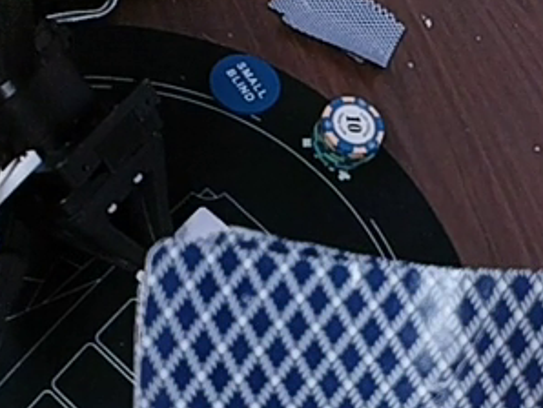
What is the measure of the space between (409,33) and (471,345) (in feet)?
1.51

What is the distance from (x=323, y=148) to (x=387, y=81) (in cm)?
9.9

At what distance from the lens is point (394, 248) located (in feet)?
1.29

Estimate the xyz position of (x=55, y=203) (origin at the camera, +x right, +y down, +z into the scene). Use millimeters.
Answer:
(-101, -2, 279)

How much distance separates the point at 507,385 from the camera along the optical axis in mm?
56

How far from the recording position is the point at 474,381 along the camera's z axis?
0.06 meters

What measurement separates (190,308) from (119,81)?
14.19 inches

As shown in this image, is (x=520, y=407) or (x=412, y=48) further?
(x=412, y=48)

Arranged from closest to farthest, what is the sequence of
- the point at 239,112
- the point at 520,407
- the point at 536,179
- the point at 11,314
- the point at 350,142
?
the point at 520,407
the point at 11,314
the point at 350,142
the point at 239,112
the point at 536,179

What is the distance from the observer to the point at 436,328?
5.9cm

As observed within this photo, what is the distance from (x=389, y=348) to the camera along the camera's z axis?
0.06 m

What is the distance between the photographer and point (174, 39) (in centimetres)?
42.1

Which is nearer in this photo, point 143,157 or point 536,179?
point 143,157

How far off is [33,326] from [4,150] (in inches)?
4.18

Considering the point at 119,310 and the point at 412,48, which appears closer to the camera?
the point at 119,310

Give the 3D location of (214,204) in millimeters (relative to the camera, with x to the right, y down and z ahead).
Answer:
(-35, 0, 378)

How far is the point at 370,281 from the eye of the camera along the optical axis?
0.06m

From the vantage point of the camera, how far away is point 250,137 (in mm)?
403

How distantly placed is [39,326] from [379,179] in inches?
9.31

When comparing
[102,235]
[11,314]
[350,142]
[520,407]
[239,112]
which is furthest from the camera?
[239,112]

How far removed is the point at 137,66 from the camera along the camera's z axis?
40.5 cm

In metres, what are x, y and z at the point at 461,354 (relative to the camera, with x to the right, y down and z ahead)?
(0.019, 0.015, 0.058)

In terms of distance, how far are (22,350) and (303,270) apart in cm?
29.9
